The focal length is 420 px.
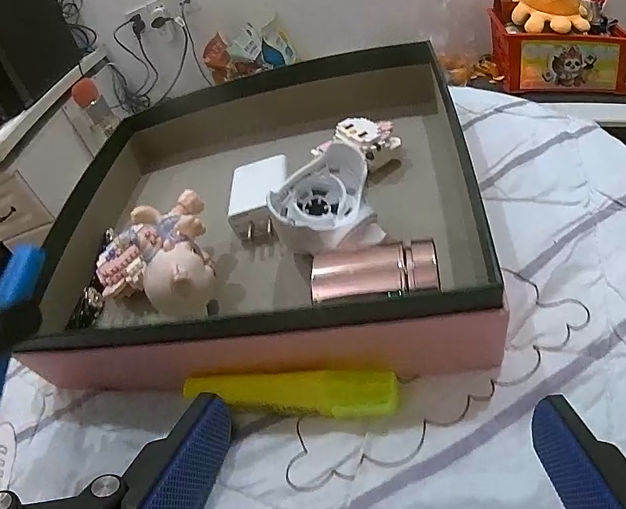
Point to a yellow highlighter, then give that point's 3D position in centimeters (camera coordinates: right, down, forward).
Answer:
(293, 391), at (-0.9, 5.8, 17.4)

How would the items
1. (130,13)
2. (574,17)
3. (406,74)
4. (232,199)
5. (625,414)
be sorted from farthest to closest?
(130,13), (574,17), (406,74), (232,199), (625,414)

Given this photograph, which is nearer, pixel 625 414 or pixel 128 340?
pixel 625 414

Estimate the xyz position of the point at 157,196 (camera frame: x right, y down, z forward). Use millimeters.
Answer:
(-134, -50, 341)

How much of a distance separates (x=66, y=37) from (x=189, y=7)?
1.301ft

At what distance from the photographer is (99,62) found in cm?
111.7

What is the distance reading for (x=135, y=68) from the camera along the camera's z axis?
1171mm

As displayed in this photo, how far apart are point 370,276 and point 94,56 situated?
52.54 inches

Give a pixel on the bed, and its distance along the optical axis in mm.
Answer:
[557,365], 157 mm

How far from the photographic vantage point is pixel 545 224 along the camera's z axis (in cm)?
20.9

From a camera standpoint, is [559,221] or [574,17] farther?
[574,17]

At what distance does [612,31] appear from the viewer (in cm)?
71.8

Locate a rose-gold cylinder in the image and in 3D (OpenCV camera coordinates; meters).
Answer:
(373, 273), at (0.024, 0.007, 0.165)

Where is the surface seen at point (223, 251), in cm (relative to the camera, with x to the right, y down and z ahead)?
(-5.8, -0.2, 26.9)

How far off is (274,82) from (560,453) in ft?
1.047

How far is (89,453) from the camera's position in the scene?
0.201 metres

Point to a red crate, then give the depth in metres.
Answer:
(562,48), 0.740 metres

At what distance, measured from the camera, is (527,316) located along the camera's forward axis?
0.585 feet

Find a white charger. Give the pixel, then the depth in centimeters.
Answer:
[255,201], 25.4 centimeters

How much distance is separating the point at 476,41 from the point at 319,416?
3.662ft

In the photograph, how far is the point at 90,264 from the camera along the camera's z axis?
29.8cm

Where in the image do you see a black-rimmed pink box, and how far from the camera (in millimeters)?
(264, 348), 169 millimeters

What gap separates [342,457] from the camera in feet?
0.540
